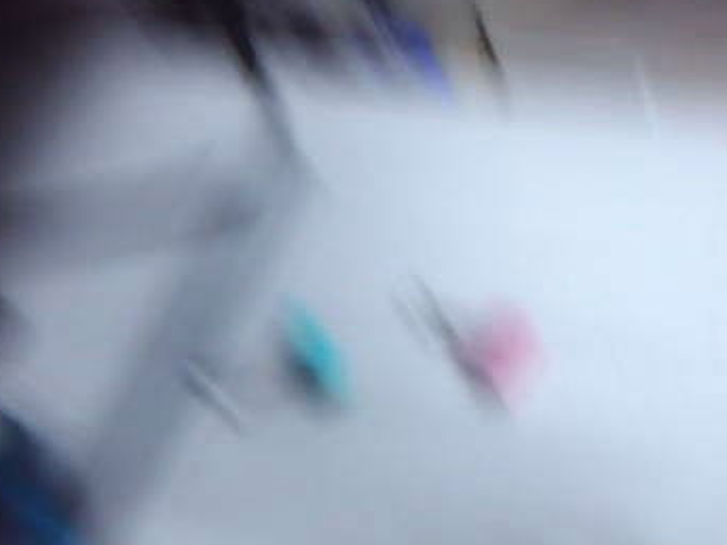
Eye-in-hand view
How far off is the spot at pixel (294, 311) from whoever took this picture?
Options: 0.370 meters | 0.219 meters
0.370 meters

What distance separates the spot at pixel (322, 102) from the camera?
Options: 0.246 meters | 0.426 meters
0.426 meters

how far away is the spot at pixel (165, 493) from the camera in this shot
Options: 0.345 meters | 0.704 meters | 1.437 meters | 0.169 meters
0.345 meters

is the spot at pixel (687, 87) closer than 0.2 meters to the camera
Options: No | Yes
No

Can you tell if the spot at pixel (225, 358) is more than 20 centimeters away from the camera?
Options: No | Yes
Yes

